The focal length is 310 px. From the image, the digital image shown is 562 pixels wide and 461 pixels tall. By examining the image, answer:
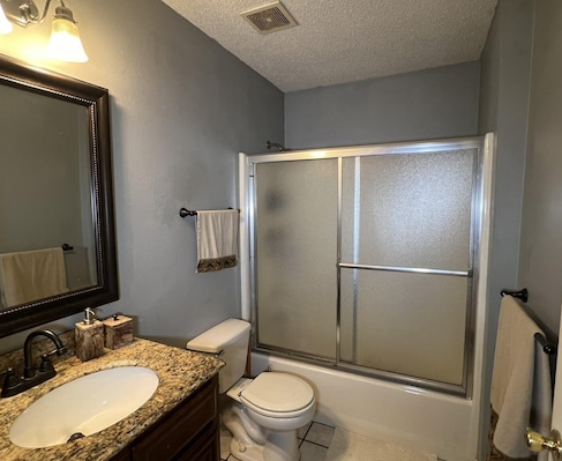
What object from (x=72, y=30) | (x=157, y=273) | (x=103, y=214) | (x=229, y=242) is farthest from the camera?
(x=229, y=242)

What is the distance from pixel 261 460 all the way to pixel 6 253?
1.61m

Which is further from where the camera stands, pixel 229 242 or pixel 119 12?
pixel 229 242

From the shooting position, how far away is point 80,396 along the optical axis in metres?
1.13

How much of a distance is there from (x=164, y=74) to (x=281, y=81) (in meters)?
1.12

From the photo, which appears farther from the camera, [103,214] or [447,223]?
[447,223]

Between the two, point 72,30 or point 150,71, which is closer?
point 72,30

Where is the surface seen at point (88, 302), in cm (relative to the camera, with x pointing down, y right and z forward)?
(29, -77, 133)

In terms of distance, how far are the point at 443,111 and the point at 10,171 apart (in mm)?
2470

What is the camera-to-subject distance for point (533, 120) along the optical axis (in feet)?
4.05

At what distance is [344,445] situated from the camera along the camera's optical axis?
187cm

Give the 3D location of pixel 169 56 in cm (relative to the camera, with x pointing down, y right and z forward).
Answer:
(-91, -57, 168)

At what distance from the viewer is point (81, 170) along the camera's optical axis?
132 centimetres

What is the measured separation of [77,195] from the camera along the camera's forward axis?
1.32 metres

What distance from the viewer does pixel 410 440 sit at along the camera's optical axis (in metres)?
1.81

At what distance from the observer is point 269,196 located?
2282 mm

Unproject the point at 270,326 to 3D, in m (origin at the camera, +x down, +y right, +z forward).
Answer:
(0.73, -0.06, 2.35)

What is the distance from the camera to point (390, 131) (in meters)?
2.37

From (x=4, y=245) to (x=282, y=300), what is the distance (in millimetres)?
1572

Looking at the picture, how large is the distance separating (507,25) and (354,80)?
47.5 inches

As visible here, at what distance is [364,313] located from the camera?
6.60 ft

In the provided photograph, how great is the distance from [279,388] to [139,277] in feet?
3.28

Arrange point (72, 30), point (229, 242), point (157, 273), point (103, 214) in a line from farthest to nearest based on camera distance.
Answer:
point (229, 242)
point (157, 273)
point (103, 214)
point (72, 30)
